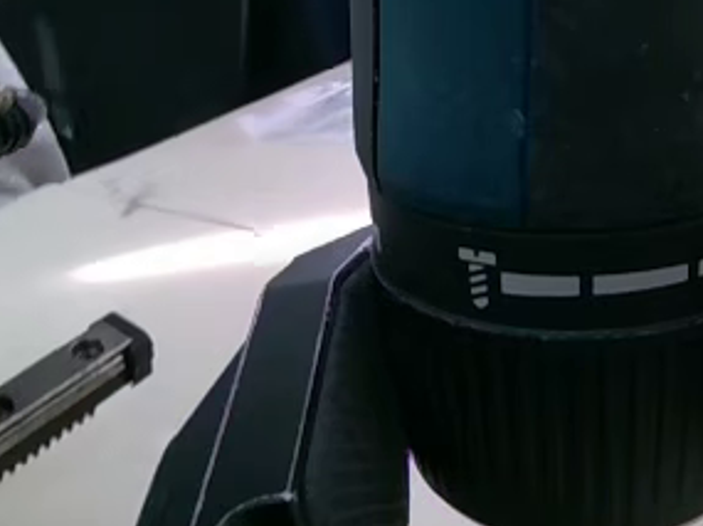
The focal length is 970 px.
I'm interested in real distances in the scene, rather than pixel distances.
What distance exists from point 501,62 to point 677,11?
1.3 centimetres

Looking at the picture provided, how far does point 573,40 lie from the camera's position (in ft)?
0.214

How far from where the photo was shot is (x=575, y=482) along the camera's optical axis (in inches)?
3.21

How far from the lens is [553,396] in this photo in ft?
0.253

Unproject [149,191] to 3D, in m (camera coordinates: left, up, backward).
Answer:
(0.128, 0.047, -0.650)

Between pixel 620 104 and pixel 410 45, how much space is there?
0.016m

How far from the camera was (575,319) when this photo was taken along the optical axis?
7.3 centimetres

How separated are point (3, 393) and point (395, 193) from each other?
0.398 feet

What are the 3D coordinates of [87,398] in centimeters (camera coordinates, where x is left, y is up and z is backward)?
(4.7, -2.5, -18.8)

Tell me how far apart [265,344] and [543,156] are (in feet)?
0.086

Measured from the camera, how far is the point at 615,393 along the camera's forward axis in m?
0.076

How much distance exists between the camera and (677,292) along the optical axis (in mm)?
72

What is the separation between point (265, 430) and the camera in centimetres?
6.9

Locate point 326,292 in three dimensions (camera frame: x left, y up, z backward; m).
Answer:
(0.002, -0.002, -0.082)

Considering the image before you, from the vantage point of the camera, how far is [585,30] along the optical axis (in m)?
0.065

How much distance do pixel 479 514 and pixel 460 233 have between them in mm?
29

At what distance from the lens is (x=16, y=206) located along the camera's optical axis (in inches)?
27.29
